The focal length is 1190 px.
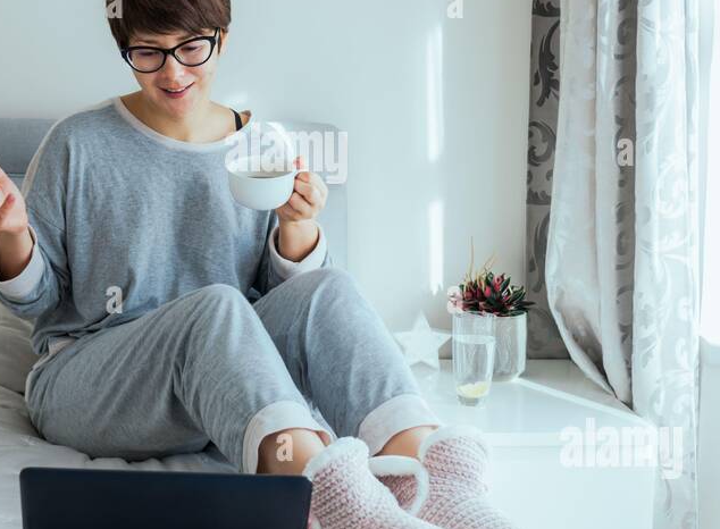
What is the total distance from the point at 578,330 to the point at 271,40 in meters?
0.90

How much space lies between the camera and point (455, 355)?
7.66ft

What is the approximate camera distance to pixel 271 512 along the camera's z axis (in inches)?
48.6

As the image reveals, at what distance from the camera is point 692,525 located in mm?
2254

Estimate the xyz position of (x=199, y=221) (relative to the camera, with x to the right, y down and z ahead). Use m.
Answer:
(-0.26, -0.07, 1.93)

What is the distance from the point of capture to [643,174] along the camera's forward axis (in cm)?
222

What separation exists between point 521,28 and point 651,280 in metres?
0.72

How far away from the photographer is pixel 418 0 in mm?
2609

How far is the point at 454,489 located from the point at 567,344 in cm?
112

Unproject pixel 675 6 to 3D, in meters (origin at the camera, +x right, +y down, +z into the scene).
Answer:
(0.58, -0.48, 2.20)

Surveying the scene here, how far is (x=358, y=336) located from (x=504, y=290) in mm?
805

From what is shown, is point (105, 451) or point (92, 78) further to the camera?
point (92, 78)

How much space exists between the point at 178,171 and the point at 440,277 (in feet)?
3.03

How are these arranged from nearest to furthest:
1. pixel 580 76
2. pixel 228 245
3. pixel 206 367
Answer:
pixel 206 367, pixel 228 245, pixel 580 76

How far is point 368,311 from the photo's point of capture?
5.67ft

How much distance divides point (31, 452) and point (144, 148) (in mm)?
517

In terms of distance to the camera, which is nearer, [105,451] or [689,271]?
[105,451]

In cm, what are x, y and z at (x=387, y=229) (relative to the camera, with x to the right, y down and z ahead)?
(6, -8, 266)

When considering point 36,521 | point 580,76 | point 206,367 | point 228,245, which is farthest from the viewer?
point 580,76

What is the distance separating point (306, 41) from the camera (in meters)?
2.59

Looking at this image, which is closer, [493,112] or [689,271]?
[689,271]

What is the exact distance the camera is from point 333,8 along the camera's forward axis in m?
2.59

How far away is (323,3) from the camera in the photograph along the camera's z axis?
8.48ft
